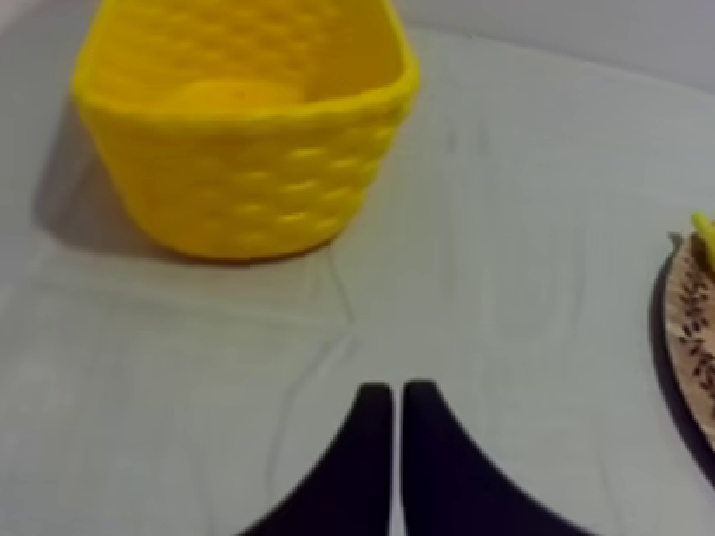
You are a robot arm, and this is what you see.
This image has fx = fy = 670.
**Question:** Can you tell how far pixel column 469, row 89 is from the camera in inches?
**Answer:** 23.3 in

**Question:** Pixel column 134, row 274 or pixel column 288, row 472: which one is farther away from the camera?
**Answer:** pixel column 134, row 274

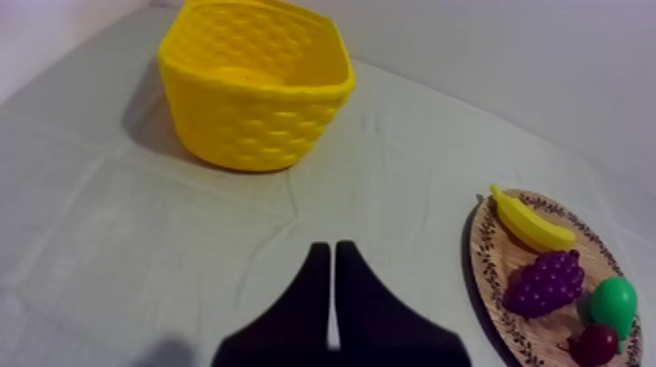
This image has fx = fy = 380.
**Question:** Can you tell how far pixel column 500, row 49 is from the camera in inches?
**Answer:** 24.3 in

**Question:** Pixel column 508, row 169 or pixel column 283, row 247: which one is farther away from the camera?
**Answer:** pixel column 508, row 169

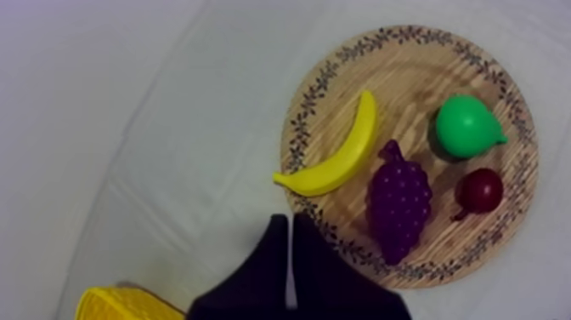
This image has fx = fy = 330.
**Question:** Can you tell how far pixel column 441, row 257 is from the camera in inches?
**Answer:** 13.8 in

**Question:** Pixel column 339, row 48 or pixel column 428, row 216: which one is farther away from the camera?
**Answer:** pixel column 339, row 48

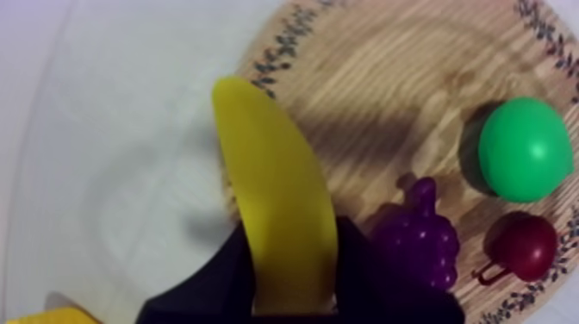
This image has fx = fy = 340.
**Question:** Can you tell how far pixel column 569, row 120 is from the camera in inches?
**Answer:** 7.8 in

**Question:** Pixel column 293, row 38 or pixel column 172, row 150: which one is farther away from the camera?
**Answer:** pixel column 172, row 150

